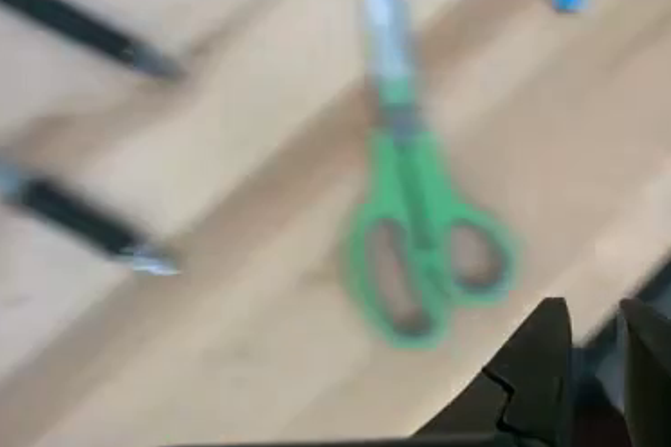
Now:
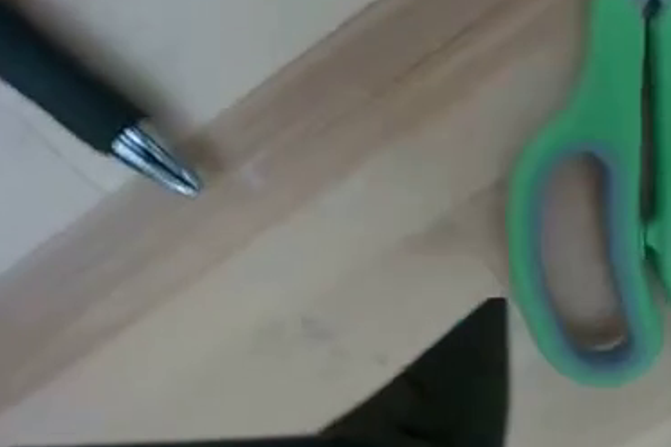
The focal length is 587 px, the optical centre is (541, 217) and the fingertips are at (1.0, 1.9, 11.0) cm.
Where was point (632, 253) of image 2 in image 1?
[420, 272]
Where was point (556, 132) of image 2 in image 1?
[365, 212]
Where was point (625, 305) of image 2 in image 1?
[423, 303]
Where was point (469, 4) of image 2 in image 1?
[309, 156]
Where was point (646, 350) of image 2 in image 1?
[440, 325]
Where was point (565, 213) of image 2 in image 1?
[378, 251]
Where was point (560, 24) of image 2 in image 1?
[358, 158]
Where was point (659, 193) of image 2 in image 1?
[428, 234]
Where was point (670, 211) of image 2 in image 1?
[437, 243]
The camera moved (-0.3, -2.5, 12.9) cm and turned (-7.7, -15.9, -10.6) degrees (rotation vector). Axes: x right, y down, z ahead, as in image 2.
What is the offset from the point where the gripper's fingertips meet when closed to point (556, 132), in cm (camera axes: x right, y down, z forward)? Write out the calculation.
Same point in image 1: (365, 212)
Lens distortion: small
Without the rotation = (365, 212) rotated by (7.7, 15.9, 10.6) degrees = (542, 118)
Parallax in x = 542 - 556 = -14 px
Pixels from centre = 542 - 541 = 1 px
Depth = (focal length × move right - pixels from centre × move ahead) / parallax = (587 × (-0.3) - 1 × 12.9) / (-14) = (-176.1 - 12.9) / (-14) = -189 / (-14) = 13.5 cm
Right of the camera = (x - centre x) × depth / focal length = (556 - 541) × 13.5 / 587 = 0.3 cm
Down from the camera = (y - centre y) × depth / focal length = (132 - 217) × 13.5 / 587 = -2.0 cm
From the fingertips = (right, down, depth) - fingertips = (0.3, -2.0, 13.5) - (1.0, 1.9, 11.0) = (-0.7, -3.9, 2.5) cm
Between the fingers? no
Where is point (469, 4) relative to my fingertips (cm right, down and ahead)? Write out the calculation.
Same point in image 1: (309, 156)
Lens distortion: small
Without the rotation = (309, 156) rotated by (7.7, 15.9, 10.6) degrees = (500, 55)
Parallax in y = 55 - 4 = 51 px
Pixels from centre = 55 - 217 = -162 px
Depth = (focal length × move down - pixels from centre × move ahead) / parallax = (587 × (-2.5) - (-162) × 12.9) / 51 = (-1467.5 - (-2089.8)) / 51 = 622.3 / 51 = 12.2 cm
Right of the camera = (x - centre x) × depth / focal length = (469 - 541) × 12.2 / 587 = -1.5 cm
Down from the camera = (y - centre y) × depth / focal length = (4 - 217) × 12.2 / 587 = -4.4 cm
From the fingertips = (right, down, depth) - fingertips = (-1.5, -4.4, 12.2) - (1.0, 1.9, 11.0) = (-2.5, -6.3, 1.2) cm
Between the fingers? no
